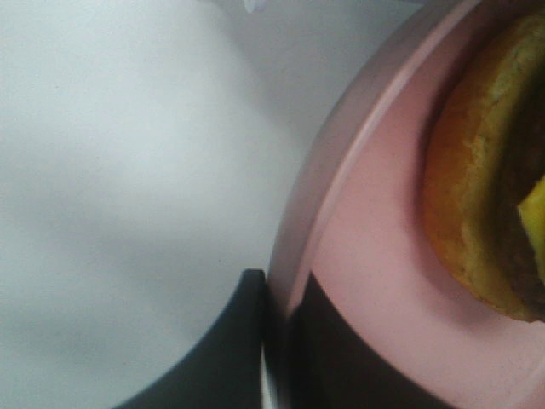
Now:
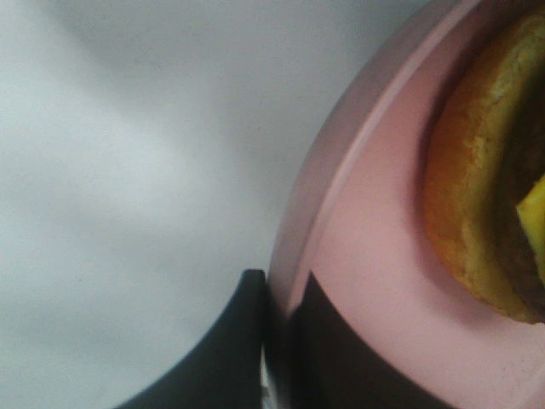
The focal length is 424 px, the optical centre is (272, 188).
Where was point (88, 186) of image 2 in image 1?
[240, 173]
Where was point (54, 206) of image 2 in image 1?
[213, 190]
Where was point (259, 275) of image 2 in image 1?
on the gripper
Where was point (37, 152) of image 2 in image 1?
[206, 142]
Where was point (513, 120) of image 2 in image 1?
moved
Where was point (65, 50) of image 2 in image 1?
[236, 57]
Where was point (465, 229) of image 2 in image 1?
moved
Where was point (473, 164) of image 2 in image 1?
moved
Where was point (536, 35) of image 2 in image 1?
moved
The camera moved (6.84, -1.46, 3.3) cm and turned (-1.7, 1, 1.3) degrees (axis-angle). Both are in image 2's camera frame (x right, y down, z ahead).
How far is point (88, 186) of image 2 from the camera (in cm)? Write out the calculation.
Match in image 1: (240, 173)
Lens distortion: small
With the camera's turn undone = (240, 173) rotated by (1.7, -1, -1.3) degrees = (232, 161)
Disparity in x = 232 - 88 = 144 px
Pixels from centre = 232 - 272 = -40 px
Depth = (focal length * move right - pixels from centre * move ahead) / disparity = (424 * 6.84 - (-40) * 3.3) / 144 = (2900.16 - (-132)) / 144 = 3032.16 / 144 = 21.1 cm
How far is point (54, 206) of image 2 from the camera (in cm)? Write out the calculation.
Match in image 1: (213, 190)
Lens distortion: small
With the camera's turn undone = (213, 190) rotated by (1.7, -1, -1.3) degrees = (205, 179)
Disparity in x = 205 - 54 = 151 px
Pixels from centre = 205 - 272 = -67 px
Depth = (focal length * move right - pixels from centre * move ahead) / disparity = (424 * 6.84 - (-67) * 3.3) / 151 = (2900.16 - (-221.1)) / 151 = 3121.26 / 151 = 20.7 cm
